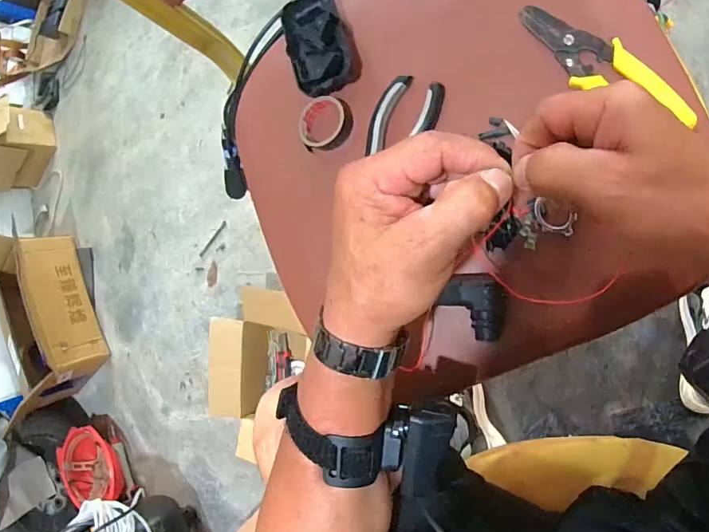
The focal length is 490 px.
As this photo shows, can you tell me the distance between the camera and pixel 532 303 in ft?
1.099

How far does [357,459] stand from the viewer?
0.277m

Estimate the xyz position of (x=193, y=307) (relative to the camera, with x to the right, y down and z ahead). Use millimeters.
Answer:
(-384, 85, 1112)

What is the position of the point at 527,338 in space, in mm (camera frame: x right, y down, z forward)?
(130, 55, 350)

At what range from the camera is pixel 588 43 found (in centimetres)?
32.2

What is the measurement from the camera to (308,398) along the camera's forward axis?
27.8cm

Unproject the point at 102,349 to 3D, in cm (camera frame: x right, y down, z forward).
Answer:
(-74.9, 20.5, 127.7)

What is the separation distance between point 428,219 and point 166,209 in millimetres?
1057

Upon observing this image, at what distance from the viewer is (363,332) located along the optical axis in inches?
10.03

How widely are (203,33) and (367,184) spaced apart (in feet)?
1.214

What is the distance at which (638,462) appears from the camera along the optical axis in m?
0.458

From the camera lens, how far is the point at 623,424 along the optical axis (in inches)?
25.24

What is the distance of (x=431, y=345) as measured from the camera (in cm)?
38.1

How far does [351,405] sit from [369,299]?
0.068 meters

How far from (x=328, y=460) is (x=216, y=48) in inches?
17.39

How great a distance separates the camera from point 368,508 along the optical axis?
0.950ft
